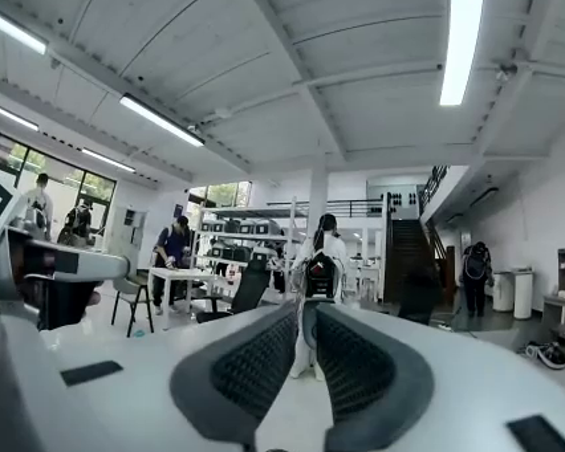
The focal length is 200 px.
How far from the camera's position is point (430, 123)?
1.928 meters

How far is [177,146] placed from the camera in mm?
3520

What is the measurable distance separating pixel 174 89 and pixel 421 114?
3.021 meters

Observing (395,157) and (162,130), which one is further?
(162,130)

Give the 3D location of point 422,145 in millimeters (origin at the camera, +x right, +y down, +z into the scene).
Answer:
(2047, -1179, 2390)

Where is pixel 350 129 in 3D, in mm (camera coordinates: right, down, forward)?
(912, -1317, 2438)

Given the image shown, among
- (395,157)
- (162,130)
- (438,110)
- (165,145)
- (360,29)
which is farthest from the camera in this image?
(165,145)

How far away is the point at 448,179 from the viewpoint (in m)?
3.192

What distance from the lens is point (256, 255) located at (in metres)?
2.992

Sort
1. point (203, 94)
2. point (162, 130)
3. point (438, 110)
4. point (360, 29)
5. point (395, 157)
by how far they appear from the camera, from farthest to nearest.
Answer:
point (162, 130)
point (395, 157)
point (203, 94)
point (438, 110)
point (360, 29)

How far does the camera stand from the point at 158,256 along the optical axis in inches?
126.25

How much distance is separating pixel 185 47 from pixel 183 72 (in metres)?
0.358

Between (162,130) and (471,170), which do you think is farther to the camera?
(162,130)

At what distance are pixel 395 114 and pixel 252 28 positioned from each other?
181.2 centimetres

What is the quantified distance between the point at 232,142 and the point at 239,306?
2.553 m

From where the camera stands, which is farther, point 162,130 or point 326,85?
point 162,130

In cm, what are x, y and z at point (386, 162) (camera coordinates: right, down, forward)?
(154.6, -94.4, 265.5)

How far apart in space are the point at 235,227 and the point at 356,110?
2.494 m

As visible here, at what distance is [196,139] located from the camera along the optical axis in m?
2.551

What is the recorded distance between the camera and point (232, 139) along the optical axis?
10.331 ft

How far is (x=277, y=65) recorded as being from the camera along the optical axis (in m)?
1.601

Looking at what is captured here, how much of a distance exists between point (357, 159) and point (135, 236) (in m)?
5.912

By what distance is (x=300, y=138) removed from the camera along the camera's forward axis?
2856 mm
